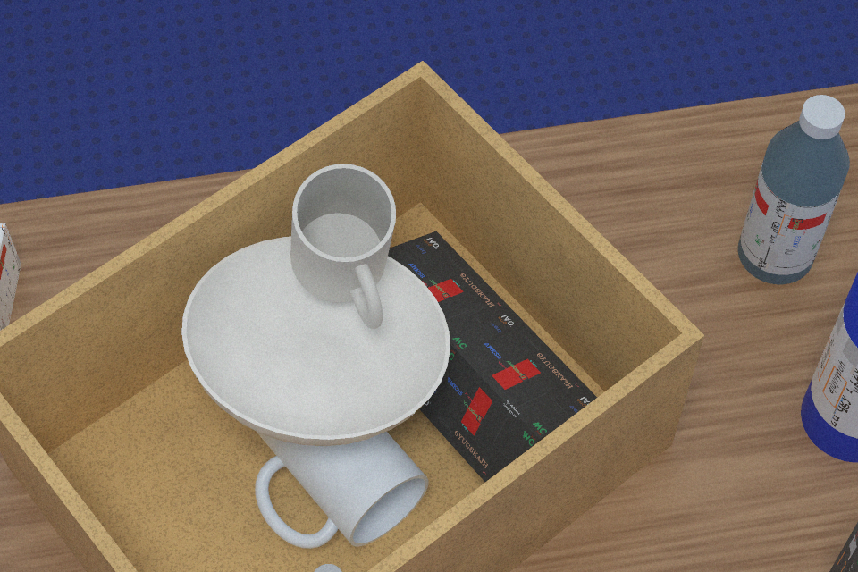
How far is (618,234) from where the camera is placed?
1374 mm

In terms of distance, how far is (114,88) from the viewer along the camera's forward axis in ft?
7.54

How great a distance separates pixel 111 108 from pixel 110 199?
36.39 inches

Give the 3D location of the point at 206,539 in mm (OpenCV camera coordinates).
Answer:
(-163, 185, 1233)

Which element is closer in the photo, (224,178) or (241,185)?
(241,185)

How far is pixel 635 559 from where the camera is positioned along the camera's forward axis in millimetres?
1229

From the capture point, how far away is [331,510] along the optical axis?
3.921 ft

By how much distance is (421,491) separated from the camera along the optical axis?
1.23 meters

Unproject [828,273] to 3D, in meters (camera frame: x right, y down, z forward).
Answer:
(0.321, -0.010, 1.356)

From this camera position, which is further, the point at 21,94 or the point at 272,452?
the point at 21,94

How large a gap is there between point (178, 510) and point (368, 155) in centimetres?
30.0

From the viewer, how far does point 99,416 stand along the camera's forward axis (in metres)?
1.28

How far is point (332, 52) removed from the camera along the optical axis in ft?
7.66

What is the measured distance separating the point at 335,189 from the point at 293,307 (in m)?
0.10

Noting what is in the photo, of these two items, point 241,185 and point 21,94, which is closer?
point 241,185

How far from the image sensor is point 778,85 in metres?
2.31

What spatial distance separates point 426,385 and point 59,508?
0.859 ft
